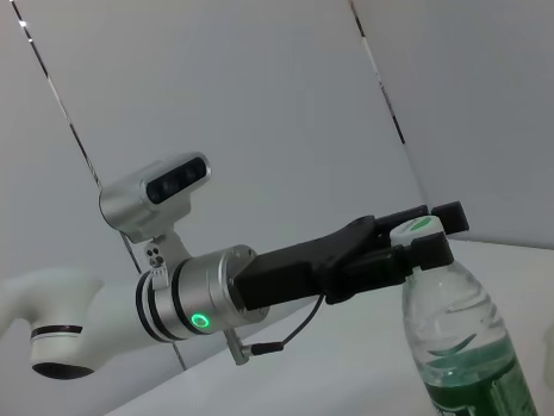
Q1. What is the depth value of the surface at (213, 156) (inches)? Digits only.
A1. 36.2

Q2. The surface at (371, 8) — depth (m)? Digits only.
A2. 0.929

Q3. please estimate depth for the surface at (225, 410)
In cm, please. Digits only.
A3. 74.8

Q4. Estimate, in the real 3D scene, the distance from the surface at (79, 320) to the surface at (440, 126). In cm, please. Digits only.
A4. 52.8

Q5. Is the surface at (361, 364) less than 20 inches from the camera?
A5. no

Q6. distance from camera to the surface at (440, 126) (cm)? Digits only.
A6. 91.4

